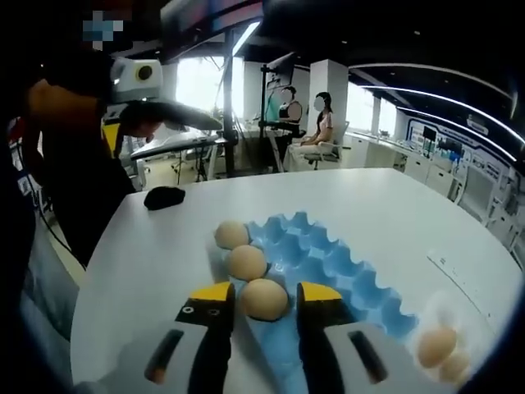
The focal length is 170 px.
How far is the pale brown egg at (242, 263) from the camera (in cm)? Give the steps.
True span ≈ 3.5 cm
Edges: (228, 268), (264, 257)
Span in the image = √((264 - 228)² + (268 - 257)²) = 38 px
Depth = focal length × true span / span in the image = 170 × 3.5 / 38 = 15.7 cm
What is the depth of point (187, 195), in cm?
37.5
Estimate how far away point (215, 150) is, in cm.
156.5
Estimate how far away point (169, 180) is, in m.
2.351
